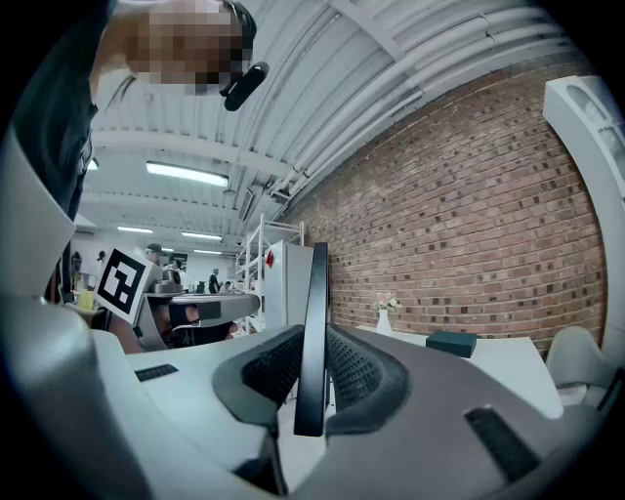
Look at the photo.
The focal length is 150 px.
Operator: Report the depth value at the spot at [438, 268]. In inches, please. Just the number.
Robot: 31.9
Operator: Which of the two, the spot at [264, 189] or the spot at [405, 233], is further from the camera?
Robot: spot at [264, 189]
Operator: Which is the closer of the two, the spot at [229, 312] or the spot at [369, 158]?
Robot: spot at [229, 312]
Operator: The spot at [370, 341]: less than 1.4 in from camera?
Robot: Nope
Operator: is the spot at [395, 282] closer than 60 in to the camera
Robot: Yep
